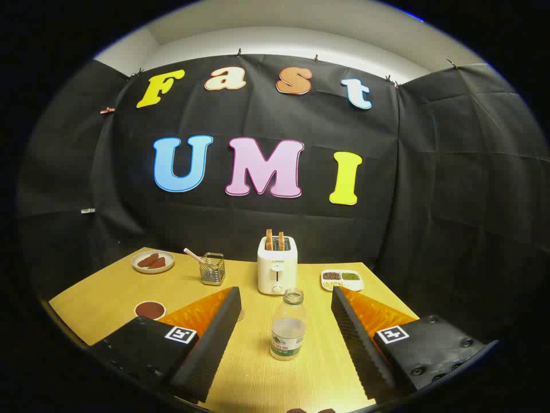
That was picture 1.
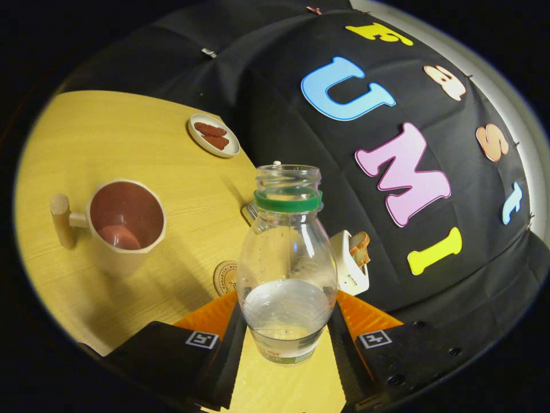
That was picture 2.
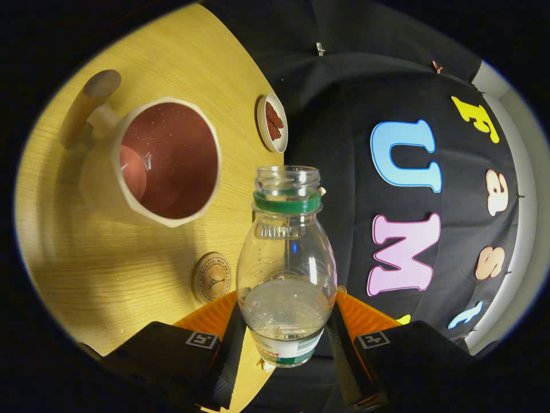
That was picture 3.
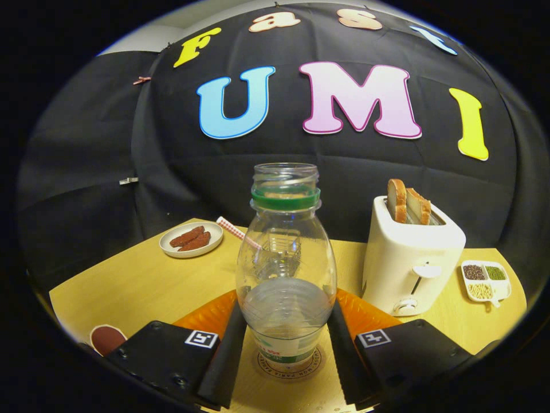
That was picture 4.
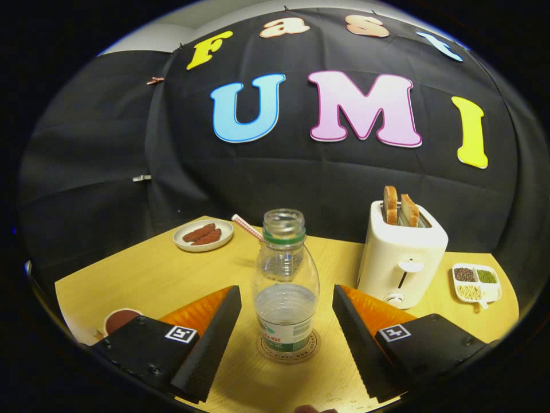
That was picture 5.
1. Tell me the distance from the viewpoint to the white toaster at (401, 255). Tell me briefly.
193 mm from the camera.
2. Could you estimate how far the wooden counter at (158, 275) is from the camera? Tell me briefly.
355 mm, roughly.
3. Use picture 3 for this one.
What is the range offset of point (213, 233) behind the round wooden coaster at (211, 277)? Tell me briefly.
43 mm behind.
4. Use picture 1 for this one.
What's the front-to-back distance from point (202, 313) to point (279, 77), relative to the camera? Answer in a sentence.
It's 697 mm farther away.
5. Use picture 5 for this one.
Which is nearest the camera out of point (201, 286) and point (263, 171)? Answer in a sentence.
The closer one is point (201, 286).
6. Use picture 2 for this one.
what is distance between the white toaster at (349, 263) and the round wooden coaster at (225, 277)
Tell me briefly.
Just about 240 mm.
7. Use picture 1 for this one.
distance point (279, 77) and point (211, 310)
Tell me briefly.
Somewhere around 1124 mm.
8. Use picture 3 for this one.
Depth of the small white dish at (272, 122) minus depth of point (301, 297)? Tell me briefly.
444 mm behind.
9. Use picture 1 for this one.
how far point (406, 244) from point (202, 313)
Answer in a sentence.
It's about 1044 mm.
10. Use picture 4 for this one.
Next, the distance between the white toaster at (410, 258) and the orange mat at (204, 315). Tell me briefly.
Just about 206 mm.
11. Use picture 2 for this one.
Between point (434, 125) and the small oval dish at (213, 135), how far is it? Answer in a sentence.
I get 809 mm.
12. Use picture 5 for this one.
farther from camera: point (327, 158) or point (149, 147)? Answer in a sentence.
The farther one is point (149, 147).
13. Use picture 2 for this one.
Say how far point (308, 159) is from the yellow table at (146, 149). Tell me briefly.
About 506 mm.
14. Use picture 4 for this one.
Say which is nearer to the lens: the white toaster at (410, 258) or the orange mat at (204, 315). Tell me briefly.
The orange mat, it seems.
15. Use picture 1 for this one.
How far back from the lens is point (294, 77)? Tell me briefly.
Estimated at 798 mm.
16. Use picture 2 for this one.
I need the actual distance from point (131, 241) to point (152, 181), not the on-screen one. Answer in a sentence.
It comes to 163 mm.
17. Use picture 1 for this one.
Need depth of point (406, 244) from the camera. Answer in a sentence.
Point (406, 244) sits about 808 mm away.
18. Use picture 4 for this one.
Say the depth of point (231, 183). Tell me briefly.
633 mm from the camera.
